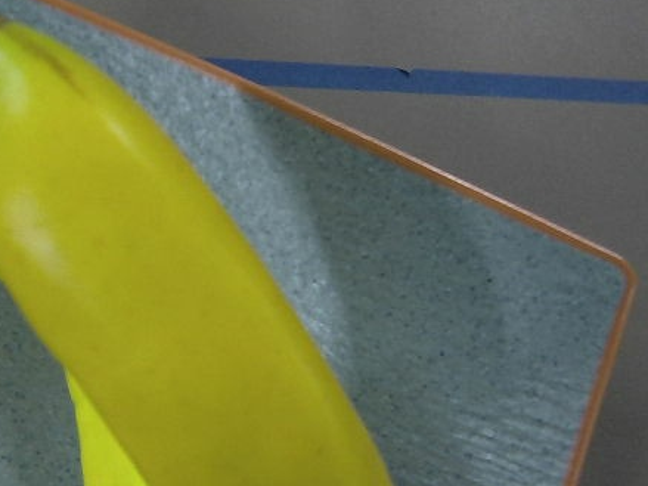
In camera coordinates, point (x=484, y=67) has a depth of 28.5 centimetres.
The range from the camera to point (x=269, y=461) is 11.3 centimetres.
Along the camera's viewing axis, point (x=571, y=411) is 20.2 centimetres out.
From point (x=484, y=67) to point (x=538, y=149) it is 4.0 centimetres.
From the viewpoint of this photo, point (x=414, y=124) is 27.3 centimetres away.
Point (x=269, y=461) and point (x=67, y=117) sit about 6.6 centimetres from each other.
